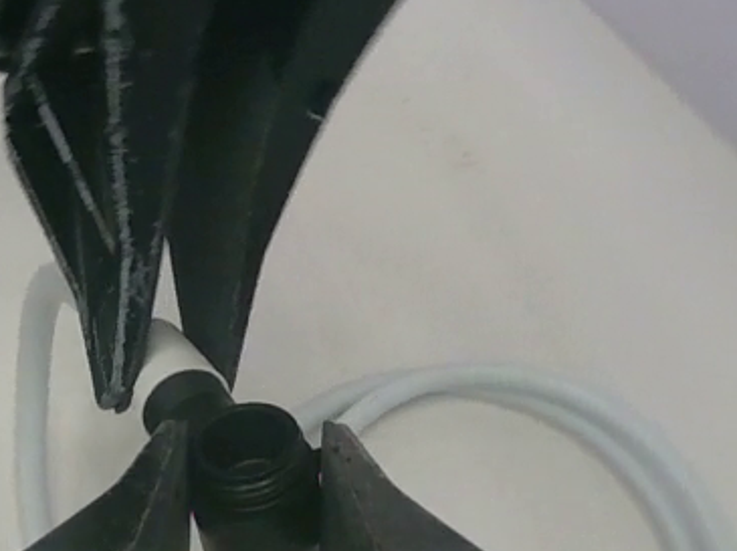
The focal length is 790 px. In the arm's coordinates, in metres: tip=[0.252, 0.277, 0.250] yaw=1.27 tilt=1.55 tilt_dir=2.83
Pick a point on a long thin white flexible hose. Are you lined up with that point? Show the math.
Long thin white flexible hose: at (689, 529)
Spot straight below the gripper: (259, 442)
Offset right in the image ≈ 0.248 m
Offset up in the image ≈ 0.100 m, after correcting for the viewing angle (in raw pixels, the point is below the landing spot)
Image right, in the arm's axes = (cos(yaw), sin(yaw)) = (cos(1.27), sin(1.27)) = (0.296, 0.955)
Image up, in the arm's axes = (-sin(yaw), cos(yaw)) = (-0.955, 0.296)
Move = offset right × image right + offset up × image up = 0.248 × (0.296, 0.955) + 0.100 × (-0.955, 0.296) = (-0.022, 0.266) m
Target = tip + move = (0.252, 0.277) + (-0.022, 0.266) = (0.230, 0.543) m
Distance to move = √((-0.022)² + 0.266²) = 0.267 m
Lined up (within 0.02 m)? 0.267 ≥ 0.02, so no
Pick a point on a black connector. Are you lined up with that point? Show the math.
Black connector: at (253, 465)
Spot straight below the gripper: (259, 442)
Offset right in the image ≈ -0.001 m
Offset up in the image ≈ -0.009 m
Image right, in the arm's axes = (cos(yaw), sin(yaw)) = (cos(1.27), sin(1.27)) = (0.296, 0.955)
Image up, in the arm's axes = (-sin(yaw), cos(yaw)) = (-0.955, 0.296)
Move = offset right × image right + offset up × image up = -0.001 × (0.296, 0.955) + (-0.009) × (-0.955, 0.296) = (0.008, -0.004) m
Target = tip + move = (0.252, 0.277) + (0.008, -0.004) = (0.260, 0.273) m
Distance to move = √(0.008² + (-0.004)²) = 0.009 m
Lined up (within 0.02 m)? 0.009 < 0.02, so yes
